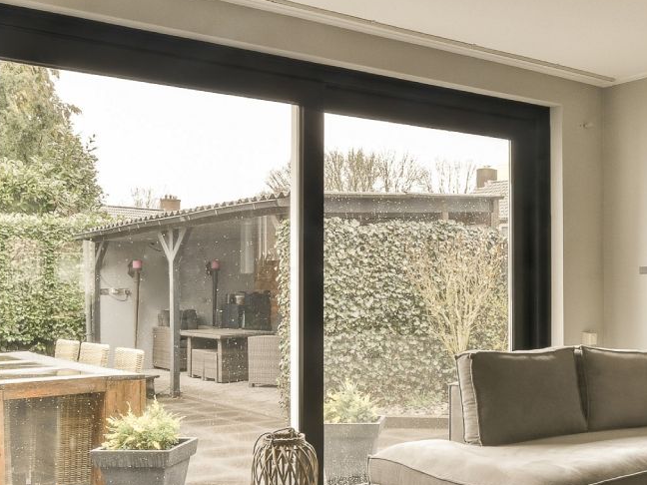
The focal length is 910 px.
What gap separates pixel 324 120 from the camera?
15.2ft

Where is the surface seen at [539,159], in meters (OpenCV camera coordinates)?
(1.31, -0.50, 5.42)

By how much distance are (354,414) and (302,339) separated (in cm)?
53

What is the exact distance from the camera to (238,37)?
14.0ft

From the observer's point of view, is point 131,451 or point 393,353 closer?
point 131,451

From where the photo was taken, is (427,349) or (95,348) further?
(427,349)

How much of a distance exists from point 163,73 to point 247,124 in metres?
0.47

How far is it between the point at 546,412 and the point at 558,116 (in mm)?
2106

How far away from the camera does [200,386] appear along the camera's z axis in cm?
424

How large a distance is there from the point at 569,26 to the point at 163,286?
2276 mm

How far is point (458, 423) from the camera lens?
4.05m

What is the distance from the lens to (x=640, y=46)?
468 cm

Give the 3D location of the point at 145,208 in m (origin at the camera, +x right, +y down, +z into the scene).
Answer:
(-0.76, -0.14, 4.16)

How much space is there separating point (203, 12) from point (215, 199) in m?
0.82

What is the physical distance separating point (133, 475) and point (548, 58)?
307 centimetres

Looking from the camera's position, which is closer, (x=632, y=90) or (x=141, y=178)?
(x=141, y=178)

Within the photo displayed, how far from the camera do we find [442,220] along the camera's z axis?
5092 mm

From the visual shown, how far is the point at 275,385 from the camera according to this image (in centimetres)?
443

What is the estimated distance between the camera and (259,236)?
4.46 m

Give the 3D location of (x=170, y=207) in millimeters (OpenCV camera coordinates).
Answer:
(-662, -147, 4235)

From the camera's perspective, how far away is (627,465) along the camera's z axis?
3423 mm
